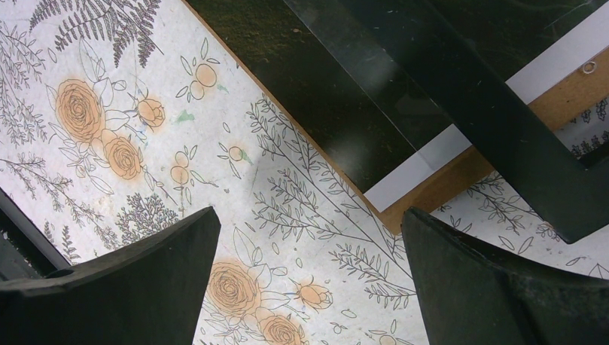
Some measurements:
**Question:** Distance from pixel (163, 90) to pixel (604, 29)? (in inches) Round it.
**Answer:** 8 in

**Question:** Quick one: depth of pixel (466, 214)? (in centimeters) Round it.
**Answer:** 14 cm

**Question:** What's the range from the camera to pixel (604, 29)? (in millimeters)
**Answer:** 107 mm

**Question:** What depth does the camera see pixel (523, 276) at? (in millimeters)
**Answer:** 67 mm

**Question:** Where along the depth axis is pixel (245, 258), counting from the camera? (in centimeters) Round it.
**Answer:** 19 cm

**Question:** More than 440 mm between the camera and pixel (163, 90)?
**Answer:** no

